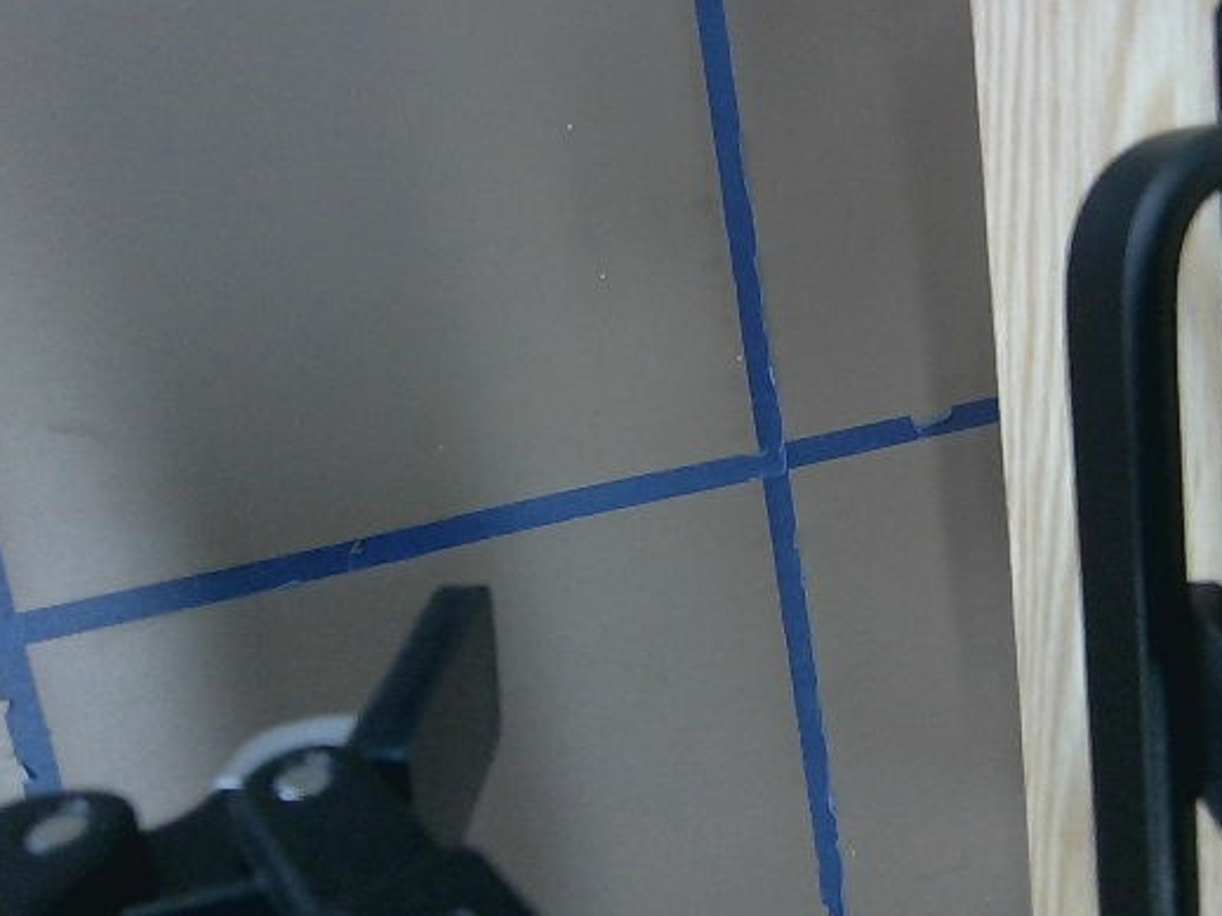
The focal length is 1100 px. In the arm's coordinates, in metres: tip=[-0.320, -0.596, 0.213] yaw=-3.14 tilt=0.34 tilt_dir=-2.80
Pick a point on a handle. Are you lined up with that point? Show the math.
Handle: pixel (1126, 563)
Where the gripper would land: (590, 406)
Gap right in the picture: about 0.028 m
Gap up in the picture: about 0.014 m (as if seen from straight overhead; perspective puts the point's pixel below the landing spot)
Picture right, in the arm's axes = (cos(yaw), sin(yaw)) = (cos(-3.14), sin(-3.14)) = (-1.000, -0.002)
Picture up, in the arm's axes = (-sin(yaw), cos(yaw)) = (0.002, -1.000)
Move = gap right * picture right + gap up * picture up = 0.028 * (-1.000, -0.002) + 0.014 * (0.002, -1.000) = (-0.028, -0.014) m
Target = tip + move = (-0.320, -0.596) + (-0.028, -0.014) = (-0.348, -0.610) m
Distance to move = sqrt((-0.028)^2 + (-0.014)^2) = 0.031 m
Lined up (within 0.02 m)? 0.031 >= 0.02, so no
